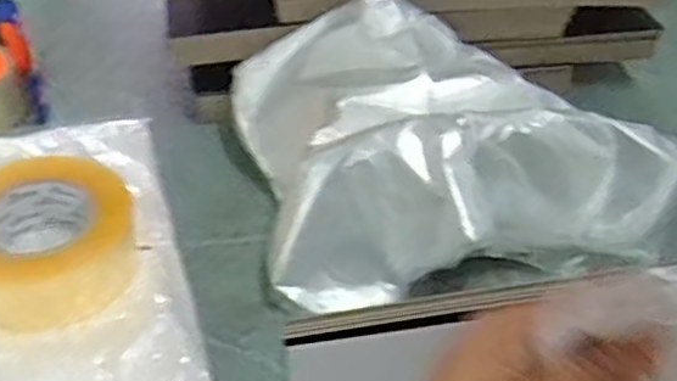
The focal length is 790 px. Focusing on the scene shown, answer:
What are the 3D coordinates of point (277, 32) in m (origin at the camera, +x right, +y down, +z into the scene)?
(-0.054, -0.140, 0.707)

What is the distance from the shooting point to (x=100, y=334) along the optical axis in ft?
1.805

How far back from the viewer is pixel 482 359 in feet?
0.705

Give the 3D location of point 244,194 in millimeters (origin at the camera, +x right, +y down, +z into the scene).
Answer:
(-82, 3, 698)

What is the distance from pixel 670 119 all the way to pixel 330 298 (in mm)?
509

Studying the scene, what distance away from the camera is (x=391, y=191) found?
577mm

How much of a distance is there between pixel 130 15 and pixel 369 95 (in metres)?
0.420

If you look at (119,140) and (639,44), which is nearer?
(119,140)

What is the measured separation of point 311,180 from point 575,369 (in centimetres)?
39.1

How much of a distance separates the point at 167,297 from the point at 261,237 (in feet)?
0.302

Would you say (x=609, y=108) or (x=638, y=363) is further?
(x=609, y=108)

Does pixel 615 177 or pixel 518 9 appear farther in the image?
pixel 518 9

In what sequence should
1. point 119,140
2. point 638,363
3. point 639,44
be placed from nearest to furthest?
point 638,363
point 119,140
point 639,44

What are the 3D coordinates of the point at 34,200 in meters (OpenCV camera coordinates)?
(-0.231, 0.008, 0.611)

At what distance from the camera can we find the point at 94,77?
0.863 metres

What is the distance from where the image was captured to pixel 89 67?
0.876 m

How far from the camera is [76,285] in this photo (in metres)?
0.582

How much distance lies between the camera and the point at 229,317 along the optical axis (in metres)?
0.588

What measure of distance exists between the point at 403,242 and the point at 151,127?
0.284 m

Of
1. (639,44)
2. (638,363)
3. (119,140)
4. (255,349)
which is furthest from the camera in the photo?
(639,44)

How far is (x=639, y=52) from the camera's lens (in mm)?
853

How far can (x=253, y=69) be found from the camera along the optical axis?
0.698m

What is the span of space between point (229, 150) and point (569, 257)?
0.322 m
